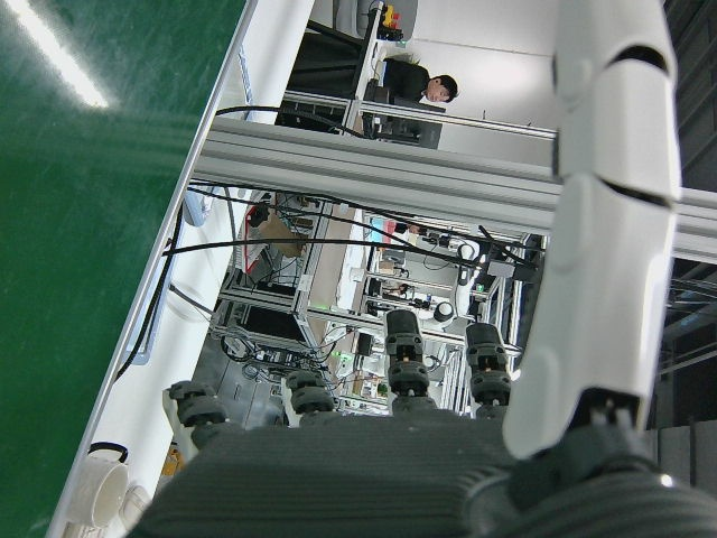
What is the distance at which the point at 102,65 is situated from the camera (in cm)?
23.3

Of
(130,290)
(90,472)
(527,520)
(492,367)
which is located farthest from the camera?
(90,472)

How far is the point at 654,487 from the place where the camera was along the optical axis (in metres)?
0.071

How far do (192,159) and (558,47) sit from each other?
302mm

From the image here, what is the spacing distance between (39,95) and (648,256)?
21.5 centimetres

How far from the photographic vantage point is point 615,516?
71 millimetres

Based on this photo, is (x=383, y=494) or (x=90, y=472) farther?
(x=90, y=472)

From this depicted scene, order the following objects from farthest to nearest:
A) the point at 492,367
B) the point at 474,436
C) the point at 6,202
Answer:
1. the point at 492,367
2. the point at 6,202
3. the point at 474,436

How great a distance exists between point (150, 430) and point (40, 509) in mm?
809

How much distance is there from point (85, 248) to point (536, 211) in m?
0.388

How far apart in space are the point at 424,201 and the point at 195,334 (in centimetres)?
79.4

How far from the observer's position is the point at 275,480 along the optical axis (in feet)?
0.285

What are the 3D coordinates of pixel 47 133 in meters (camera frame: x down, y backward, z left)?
(-0.055, -0.206, 0.124)

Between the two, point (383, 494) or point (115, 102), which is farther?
point (115, 102)

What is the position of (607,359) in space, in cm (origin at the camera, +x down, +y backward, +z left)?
(1.3, -7.6, -3.6)

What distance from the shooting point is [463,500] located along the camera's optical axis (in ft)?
0.276

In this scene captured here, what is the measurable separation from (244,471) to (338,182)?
1.440 feet

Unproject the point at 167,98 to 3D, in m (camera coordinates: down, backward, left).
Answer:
(-0.101, -0.301, 0.112)

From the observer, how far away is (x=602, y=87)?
0.288ft

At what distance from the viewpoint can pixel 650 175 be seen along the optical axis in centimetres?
8.0

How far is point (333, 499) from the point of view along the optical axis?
0.273 feet

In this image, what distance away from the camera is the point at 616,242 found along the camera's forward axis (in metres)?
0.079
